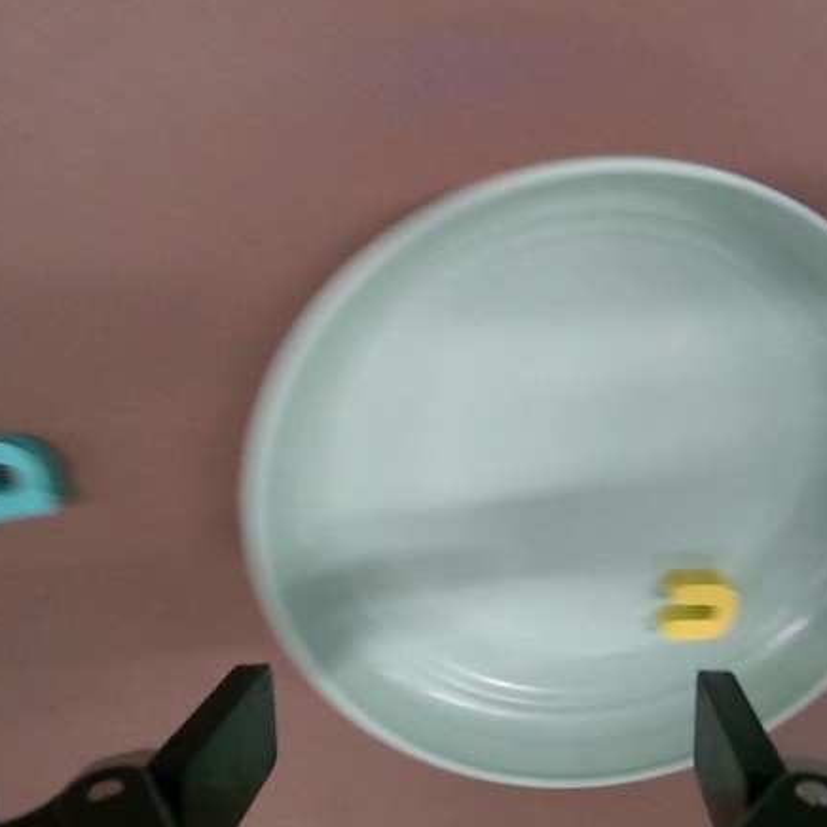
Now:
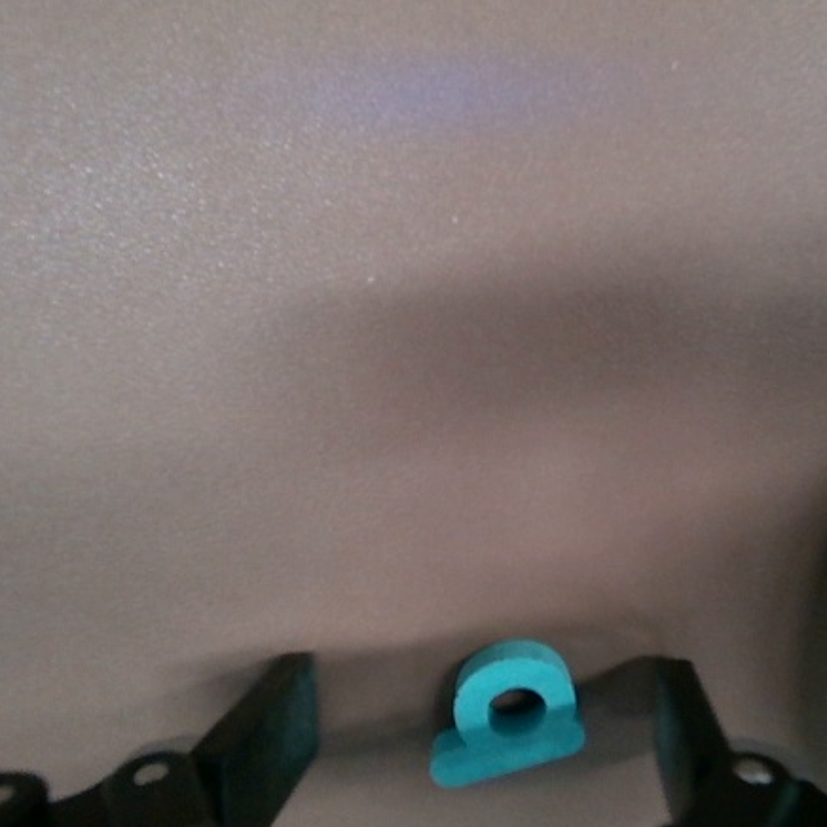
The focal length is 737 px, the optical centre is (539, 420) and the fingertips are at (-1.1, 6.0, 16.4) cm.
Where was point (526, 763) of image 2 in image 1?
[12, 516]
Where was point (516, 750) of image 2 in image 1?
[3, 506]
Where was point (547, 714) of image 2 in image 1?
[26, 485]
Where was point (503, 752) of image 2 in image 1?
out of view
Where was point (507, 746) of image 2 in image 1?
out of view
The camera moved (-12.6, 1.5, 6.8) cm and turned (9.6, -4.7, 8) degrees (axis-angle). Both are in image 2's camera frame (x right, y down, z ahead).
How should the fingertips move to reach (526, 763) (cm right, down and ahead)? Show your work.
Same point in image 1: (12, 516)
Lens distortion: small
With the camera's turn undone = (12, 516) rotated by (-9.6, 4.7, -8) degrees = (104, 706)
Parallax in x = 104 - 526 = -422 px
Pixels from centre = 104 - 539 = -435 px
Depth = (focal length * move right - pixels from centre * move ahead) / parallax = (737 * (-12.6) - (-435) * 6.8) / (-422) = (-9286.2 - (-2958)) / (-422) = -6328.2 / (-422) = 15.0 cm
Right of the camera = (x - centre x) * depth / focal length = (526 - 539) * 15.0 / 737 = -0.3 cm
Down from the camera = (y - centre y) * depth / focal length = (763 - 420) * 15.0 / 737 = 7.0 cm
Offset = (right, down, depth) - fingertips = (-0.3, 7.0, 15.0) - (-1.1, 6.0, 16.4) = (0.8, 1.0, -1.4) cm
Between the fingers? yes
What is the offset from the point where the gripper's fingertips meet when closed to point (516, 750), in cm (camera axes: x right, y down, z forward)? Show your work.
Same point in image 1: (3, 506)
Lens distortion: small
With the camera's turn undone = (3, 506) rotated by (-9.6, 4.7, -8) degrees = (96, 696)
Parallax in x = 96 - 516 = -420 px
Pixels from centre = 96 - 539 = -443 px
Depth = (focal length * move right - pixels from centre * move ahead) / parallax = (737 * (-12.6) - (-443) * 6.8) / (-420) = (-9286.2 - (-3012.4)) / (-420) = -6273.8 / (-420) = 14.9 cm
Right of the camera = (x - centre x) * depth / focal length = (516 - 539) * 14.9 / 737 = -0.5 cm
Down from the camera = (y - centre y) * depth / focal length = (750 - 420) * 14.9 / 737 = 6.7 cm
Offset = (right, down, depth) - fingertips = (-0.5, 6.7, 14.9) - (-1.1, 6.0, 16.4) = (0.6, 0.7, -1.5) cm
Between the fingers? yes
